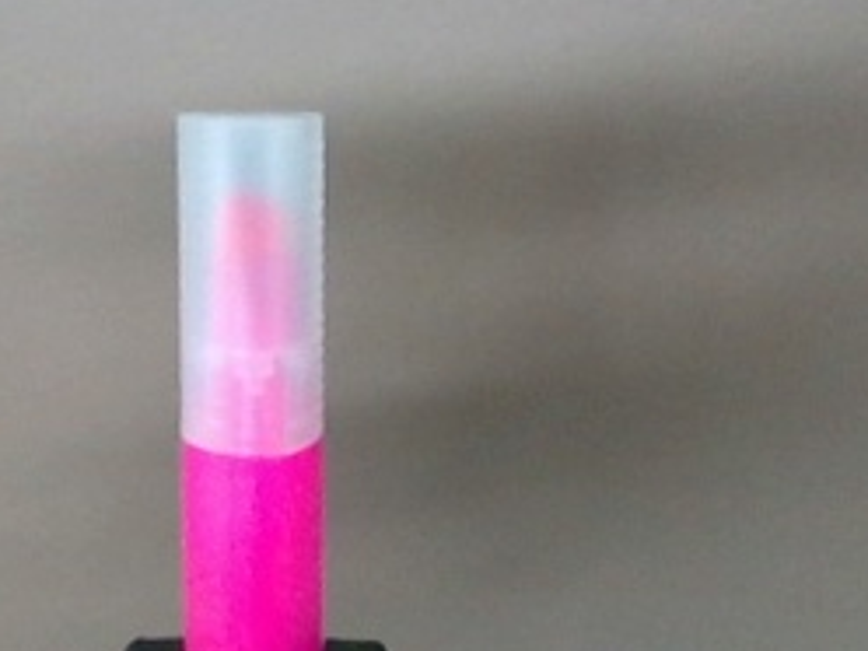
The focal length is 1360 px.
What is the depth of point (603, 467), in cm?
34.3
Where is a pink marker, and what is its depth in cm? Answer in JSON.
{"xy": [250, 169], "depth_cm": 14.6}
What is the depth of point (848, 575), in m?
0.35
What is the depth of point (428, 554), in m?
0.35
